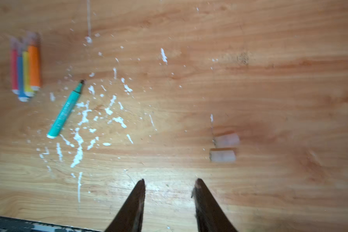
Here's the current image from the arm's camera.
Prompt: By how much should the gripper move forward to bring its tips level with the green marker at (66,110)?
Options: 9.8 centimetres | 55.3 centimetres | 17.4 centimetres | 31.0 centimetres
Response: 17.4 centimetres

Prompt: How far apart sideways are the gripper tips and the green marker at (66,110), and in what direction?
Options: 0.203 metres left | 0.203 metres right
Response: 0.203 metres left

